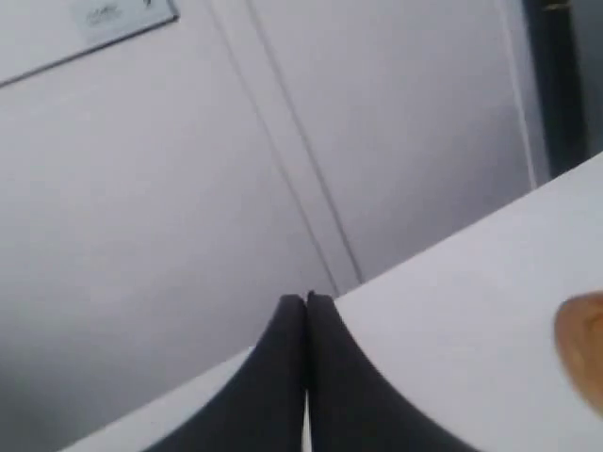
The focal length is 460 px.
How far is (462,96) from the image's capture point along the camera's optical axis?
1029 millimetres

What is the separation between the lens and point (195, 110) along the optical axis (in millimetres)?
875

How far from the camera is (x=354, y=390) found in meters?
0.077

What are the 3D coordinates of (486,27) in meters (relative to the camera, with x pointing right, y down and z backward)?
(0.396, -0.376, -0.993)

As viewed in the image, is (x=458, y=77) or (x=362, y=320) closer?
(x=362, y=320)

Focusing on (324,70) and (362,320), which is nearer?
(362,320)

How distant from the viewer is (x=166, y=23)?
83.3 centimetres

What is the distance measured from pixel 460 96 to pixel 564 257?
60.1 centimetres

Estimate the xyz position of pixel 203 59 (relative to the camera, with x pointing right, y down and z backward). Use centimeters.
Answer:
(-17.8, -26.7, -85.6)

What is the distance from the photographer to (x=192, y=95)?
867mm

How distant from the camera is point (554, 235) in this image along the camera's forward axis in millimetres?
544

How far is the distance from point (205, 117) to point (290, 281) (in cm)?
40.8

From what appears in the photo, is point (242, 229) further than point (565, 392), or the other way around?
point (242, 229)

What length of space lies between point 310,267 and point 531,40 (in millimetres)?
696

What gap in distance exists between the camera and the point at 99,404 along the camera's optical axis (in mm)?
1006

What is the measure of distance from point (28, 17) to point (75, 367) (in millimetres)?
674

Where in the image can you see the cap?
(583, 342)

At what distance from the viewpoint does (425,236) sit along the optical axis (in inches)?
44.22
